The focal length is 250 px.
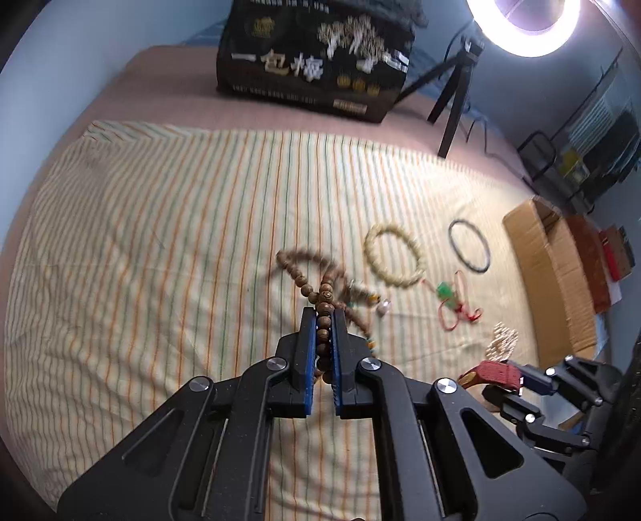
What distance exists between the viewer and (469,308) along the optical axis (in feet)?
0.680

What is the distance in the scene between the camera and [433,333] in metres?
0.185

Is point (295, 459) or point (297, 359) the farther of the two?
point (295, 459)

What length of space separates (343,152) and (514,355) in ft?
0.999

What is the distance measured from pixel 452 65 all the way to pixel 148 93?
42.8 centimetres

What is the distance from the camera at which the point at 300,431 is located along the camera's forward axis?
128mm

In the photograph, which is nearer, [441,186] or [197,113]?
[197,113]

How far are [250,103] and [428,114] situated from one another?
34.5cm

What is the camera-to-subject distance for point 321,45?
215 mm

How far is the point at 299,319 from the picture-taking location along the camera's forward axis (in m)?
0.162

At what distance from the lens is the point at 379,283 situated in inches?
7.58

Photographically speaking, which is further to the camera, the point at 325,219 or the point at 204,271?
the point at 325,219

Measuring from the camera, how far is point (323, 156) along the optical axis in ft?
0.785

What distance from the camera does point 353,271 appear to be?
191 millimetres

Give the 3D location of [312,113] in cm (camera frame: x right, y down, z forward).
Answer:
(-1.1, -17.7, 27.9)

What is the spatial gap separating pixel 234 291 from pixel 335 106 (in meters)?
0.258

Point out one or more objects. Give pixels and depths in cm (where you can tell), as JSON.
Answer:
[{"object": "long brown wooden bead necklace", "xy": [298, 276]}, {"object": "red strap", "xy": [497, 370], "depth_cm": 13.2}]

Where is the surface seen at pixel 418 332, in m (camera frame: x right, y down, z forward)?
(0.079, 0.064, 0.181)
